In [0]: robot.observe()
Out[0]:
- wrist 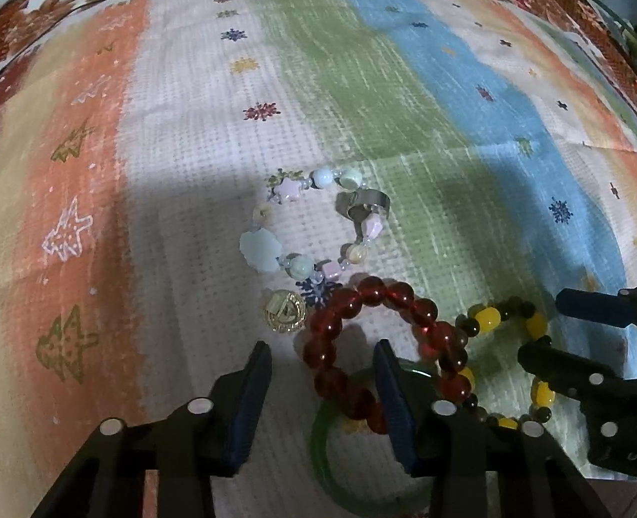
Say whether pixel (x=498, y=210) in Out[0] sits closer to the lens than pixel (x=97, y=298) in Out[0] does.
nope

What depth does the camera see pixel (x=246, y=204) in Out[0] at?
Somewhere near 15.0 cm.

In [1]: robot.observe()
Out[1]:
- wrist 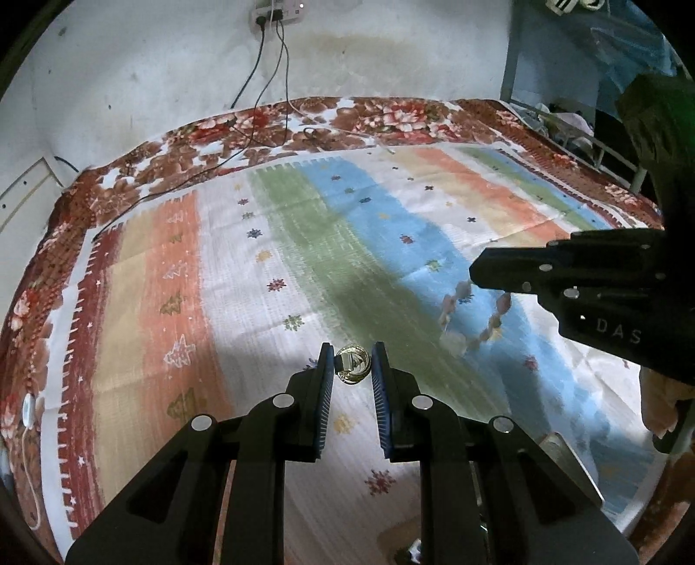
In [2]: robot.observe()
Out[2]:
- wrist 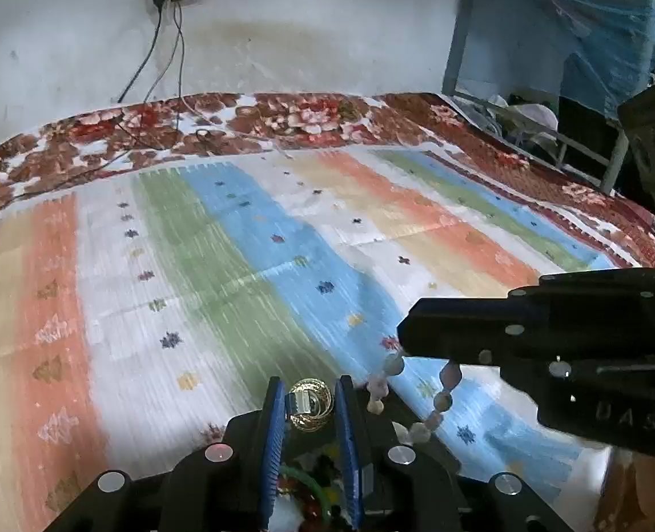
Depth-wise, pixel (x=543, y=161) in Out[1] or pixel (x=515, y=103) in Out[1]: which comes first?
It's pixel (x=543, y=161) in Out[1].

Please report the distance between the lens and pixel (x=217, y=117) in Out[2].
94.0 cm from the camera.

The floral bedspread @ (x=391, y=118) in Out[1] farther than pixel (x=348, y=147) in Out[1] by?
About 13.7 cm further away.

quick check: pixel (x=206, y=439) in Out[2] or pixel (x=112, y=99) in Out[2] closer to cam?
That would be pixel (x=206, y=439) in Out[2].

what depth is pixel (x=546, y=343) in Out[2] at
Roughly 9.2 cm from the viewpoint.

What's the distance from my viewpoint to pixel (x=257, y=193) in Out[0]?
Its depth is about 15.3 cm.

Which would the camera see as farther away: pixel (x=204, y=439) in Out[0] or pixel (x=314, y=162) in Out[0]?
Pixel (x=314, y=162) in Out[0] is further.

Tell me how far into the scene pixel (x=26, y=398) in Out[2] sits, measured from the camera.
I'd say 21.9 cm.

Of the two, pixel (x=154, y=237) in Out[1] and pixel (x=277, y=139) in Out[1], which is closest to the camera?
Looks like pixel (x=154, y=237) in Out[1].

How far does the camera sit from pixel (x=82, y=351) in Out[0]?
Around 11.0 cm.

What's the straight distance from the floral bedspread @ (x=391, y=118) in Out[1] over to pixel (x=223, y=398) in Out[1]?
approx 93.6 cm

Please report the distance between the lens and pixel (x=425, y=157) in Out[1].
Around 62.4 cm.

